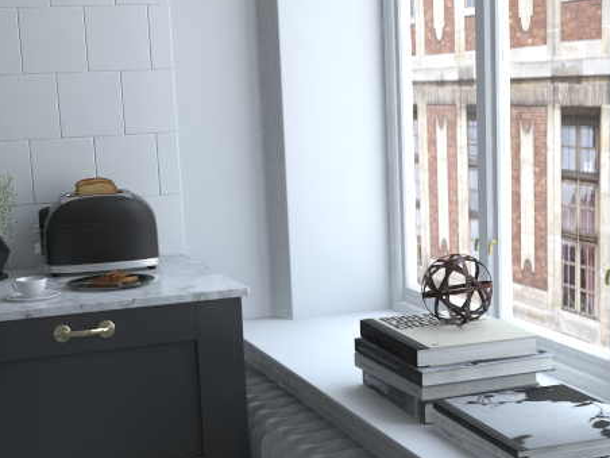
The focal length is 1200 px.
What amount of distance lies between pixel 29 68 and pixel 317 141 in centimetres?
78

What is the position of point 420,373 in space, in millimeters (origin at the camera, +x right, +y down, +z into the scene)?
(217, 272, 2237)

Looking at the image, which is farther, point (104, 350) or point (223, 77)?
point (223, 77)

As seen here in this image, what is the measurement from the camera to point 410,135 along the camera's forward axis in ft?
10.8

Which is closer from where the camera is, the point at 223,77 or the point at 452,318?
the point at 452,318

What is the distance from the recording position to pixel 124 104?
10.5 feet

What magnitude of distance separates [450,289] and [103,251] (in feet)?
3.06

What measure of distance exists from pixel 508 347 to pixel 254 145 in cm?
124

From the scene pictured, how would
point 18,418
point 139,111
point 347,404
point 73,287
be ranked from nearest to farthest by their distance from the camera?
1. point 347,404
2. point 18,418
3. point 73,287
4. point 139,111

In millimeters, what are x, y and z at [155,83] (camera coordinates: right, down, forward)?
(-396, -385, 3228)

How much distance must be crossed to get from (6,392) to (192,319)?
434mm

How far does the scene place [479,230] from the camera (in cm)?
286

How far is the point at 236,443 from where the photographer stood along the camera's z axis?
2748 mm

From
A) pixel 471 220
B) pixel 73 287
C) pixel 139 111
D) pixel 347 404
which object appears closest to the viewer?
pixel 347 404

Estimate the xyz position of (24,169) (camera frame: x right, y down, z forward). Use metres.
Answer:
(-0.73, -0.15, 3.14)

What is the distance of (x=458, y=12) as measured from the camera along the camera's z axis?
2974mm

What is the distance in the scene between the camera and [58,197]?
10.0 feet

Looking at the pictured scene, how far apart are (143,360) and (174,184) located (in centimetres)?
73

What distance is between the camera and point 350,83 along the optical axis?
331 centimetres

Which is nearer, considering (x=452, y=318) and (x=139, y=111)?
(x=452, y=318)

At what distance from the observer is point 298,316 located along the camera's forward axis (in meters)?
3.33

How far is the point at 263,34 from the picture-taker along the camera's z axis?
329cm

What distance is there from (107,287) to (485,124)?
0.96 meters
